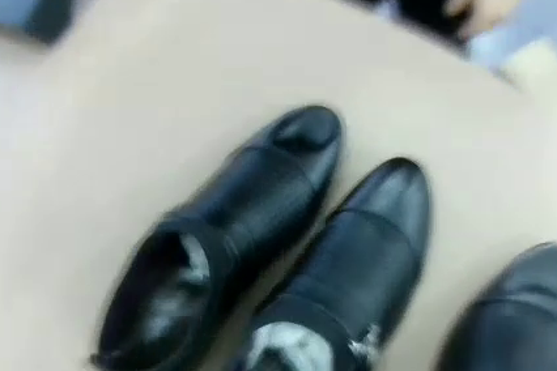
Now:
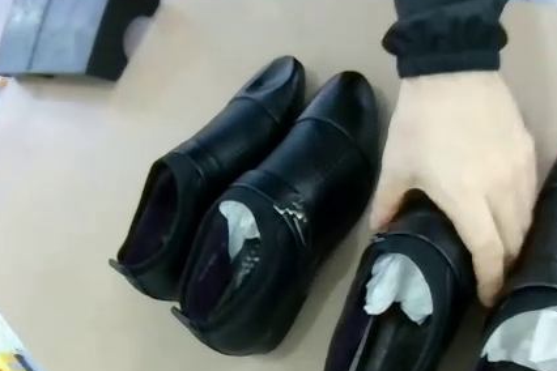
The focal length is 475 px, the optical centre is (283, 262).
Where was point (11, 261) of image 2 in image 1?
out of view
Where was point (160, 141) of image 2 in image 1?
[119, 154]
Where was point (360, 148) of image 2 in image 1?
[417, 262]
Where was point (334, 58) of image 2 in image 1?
[375, 121]
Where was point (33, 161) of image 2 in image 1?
out of view
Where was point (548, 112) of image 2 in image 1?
out of view
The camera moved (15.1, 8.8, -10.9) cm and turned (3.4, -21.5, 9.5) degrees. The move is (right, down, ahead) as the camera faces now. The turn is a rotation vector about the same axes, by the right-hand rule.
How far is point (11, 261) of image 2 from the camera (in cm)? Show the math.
In image 1: out of view, so can't triangulate
Estimated depth ≈ 67.6 cm
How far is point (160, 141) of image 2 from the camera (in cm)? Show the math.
In image 1: (119, 154)
Lens distortion: too large to triangulate
Estimated depth ≈ 55.9 cm
